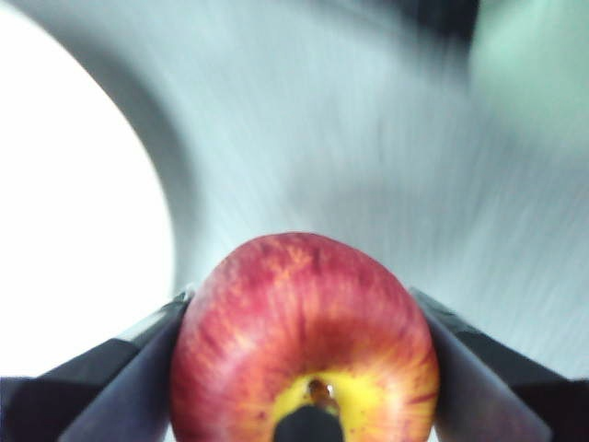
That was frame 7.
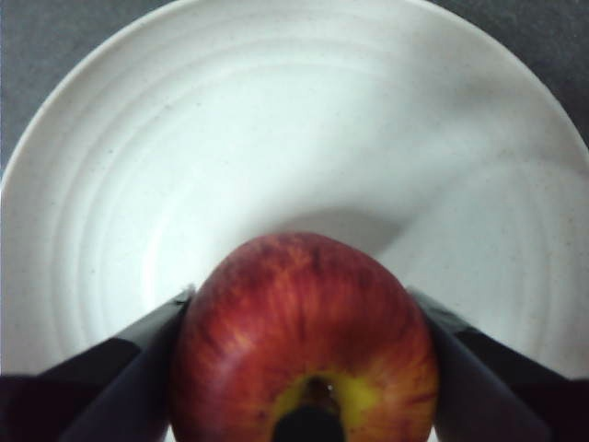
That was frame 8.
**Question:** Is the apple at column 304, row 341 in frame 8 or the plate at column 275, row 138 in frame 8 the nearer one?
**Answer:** the apple

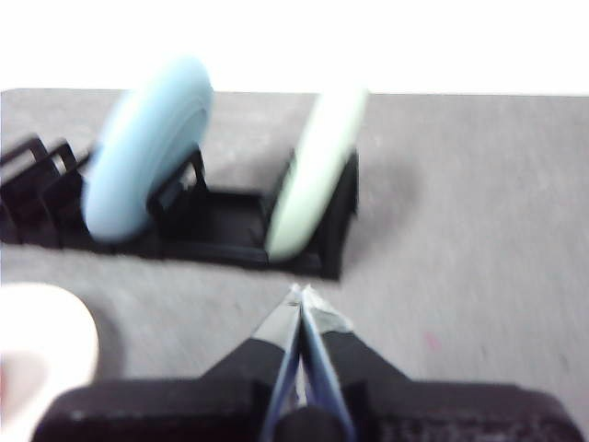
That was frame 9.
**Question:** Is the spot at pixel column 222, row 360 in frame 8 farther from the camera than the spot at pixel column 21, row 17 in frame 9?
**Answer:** nope

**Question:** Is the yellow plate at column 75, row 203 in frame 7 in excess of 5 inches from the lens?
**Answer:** yep

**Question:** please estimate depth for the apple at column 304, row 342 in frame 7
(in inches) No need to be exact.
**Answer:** 3 inches

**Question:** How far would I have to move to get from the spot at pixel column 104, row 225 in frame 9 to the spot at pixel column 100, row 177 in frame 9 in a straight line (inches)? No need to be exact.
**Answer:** 2 inches

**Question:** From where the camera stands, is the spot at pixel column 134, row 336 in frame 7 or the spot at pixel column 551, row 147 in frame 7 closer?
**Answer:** the spot at pixel column 134, row 336 in frame 7

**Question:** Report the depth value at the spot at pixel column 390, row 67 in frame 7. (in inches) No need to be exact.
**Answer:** 8 inches

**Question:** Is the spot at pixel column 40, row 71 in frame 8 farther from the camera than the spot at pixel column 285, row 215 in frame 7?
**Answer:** nope

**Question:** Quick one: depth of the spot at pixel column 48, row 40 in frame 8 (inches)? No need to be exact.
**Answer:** 6 inches

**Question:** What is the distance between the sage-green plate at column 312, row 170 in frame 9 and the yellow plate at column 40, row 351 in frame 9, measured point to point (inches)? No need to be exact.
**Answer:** 10 inches

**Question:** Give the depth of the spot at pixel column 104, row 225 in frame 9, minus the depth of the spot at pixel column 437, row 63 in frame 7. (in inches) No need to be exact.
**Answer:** 6 inches

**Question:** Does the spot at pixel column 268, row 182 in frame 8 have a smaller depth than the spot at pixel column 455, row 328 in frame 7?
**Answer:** nope

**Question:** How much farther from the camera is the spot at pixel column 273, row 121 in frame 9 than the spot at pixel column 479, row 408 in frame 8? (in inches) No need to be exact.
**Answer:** 23 inches

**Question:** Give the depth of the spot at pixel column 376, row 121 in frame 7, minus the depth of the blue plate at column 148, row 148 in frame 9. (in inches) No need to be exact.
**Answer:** -5 inches

